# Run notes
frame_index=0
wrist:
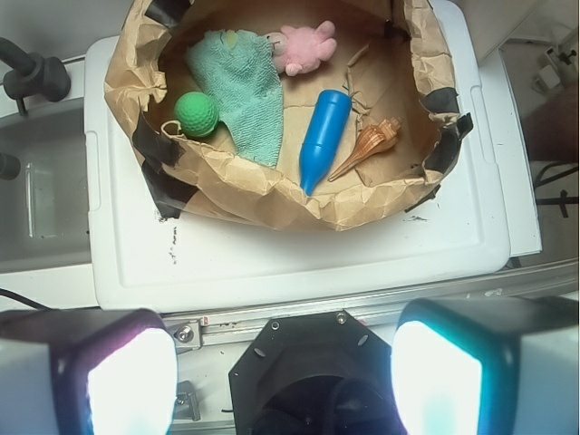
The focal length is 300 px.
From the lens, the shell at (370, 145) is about 0.27 m away.
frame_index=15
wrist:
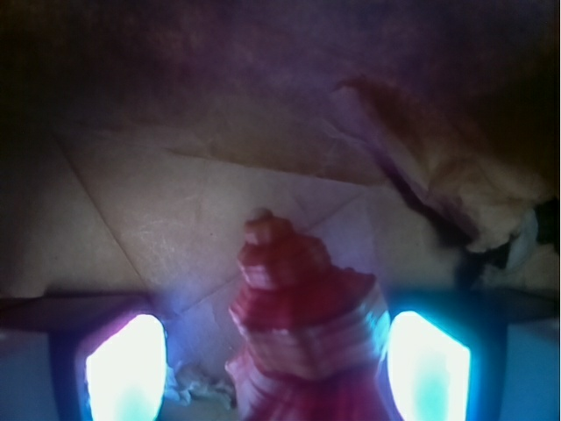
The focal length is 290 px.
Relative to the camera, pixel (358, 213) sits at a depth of 0.08 m.
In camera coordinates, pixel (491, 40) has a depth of 0.07 m.
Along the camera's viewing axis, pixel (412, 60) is 0.07 m out.
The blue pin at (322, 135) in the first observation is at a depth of 0.27 m.
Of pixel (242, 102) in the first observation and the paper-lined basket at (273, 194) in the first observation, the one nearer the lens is the paper-lined basket at (273, 194) in the first observation.
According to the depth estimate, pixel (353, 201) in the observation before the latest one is 0.18 m from the camera.
